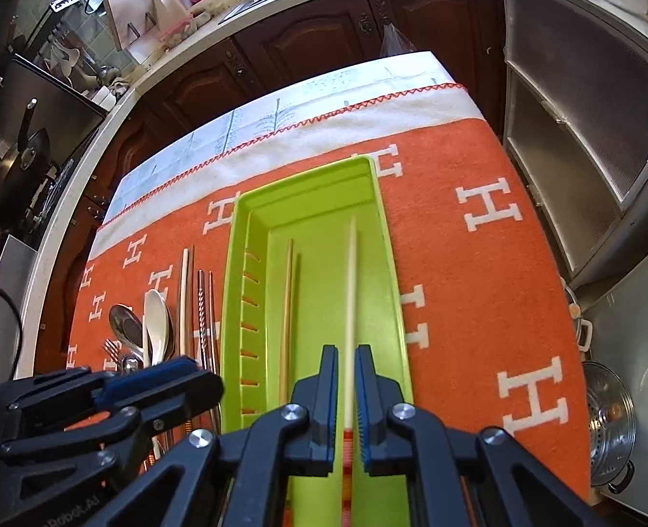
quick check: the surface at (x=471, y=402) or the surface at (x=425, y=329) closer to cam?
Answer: the surface at (x=471, y=402)
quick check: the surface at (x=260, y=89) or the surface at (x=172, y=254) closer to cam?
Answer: the surface at (x=172, y=254)
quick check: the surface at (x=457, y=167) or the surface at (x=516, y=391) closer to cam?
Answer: the surface at (x=516, y=391)
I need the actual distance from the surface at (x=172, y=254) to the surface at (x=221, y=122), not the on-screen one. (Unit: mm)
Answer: around 258 millimetres
